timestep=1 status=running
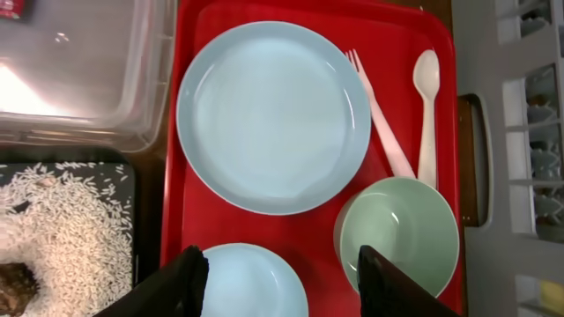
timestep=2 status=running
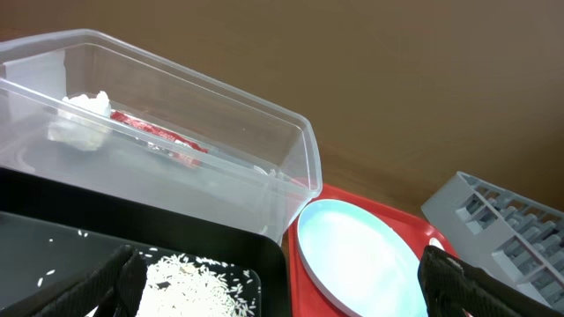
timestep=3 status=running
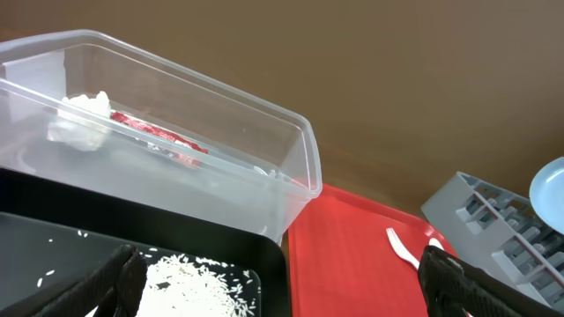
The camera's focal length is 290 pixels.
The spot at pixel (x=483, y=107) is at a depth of 62.3 cm.
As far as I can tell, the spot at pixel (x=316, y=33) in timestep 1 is 30.3 cm from the camera.
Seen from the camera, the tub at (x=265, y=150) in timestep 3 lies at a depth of 43.6 cm.
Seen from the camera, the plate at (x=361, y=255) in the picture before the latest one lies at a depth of 37.9 cm.
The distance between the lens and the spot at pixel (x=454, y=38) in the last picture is 54.2 cm.
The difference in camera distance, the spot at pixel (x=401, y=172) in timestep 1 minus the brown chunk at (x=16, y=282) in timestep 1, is 8.1 cm.
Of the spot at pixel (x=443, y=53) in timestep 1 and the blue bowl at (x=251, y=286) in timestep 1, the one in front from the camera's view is the blue bowl at (x=251, y=286) in timestep 1.
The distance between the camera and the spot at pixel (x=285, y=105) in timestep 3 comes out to 60.5 cm.
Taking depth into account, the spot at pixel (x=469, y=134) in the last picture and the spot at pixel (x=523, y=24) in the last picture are 23.2 cm apart.
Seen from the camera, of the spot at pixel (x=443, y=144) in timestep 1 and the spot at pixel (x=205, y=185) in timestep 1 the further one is the spot at pixel (x=443, y=144) in timestep 1.
